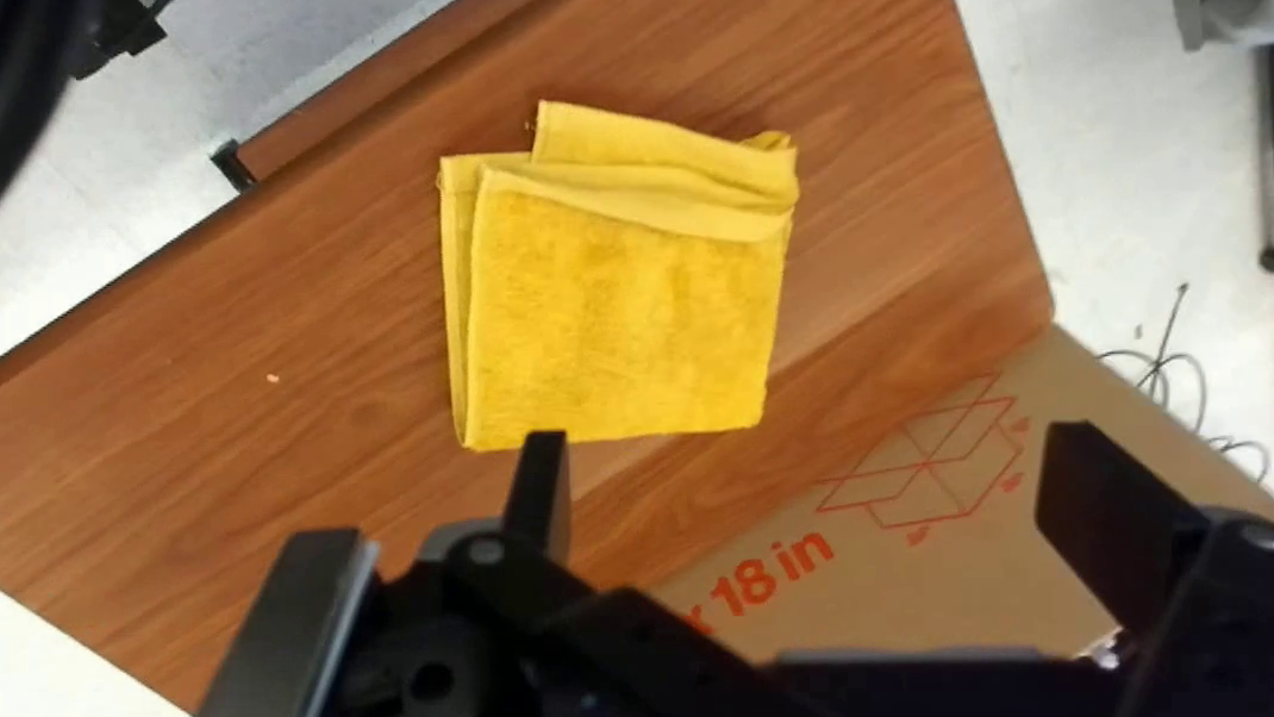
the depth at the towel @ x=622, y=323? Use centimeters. about 47.7 centimeters
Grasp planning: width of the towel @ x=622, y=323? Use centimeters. about 18.2 centimeters
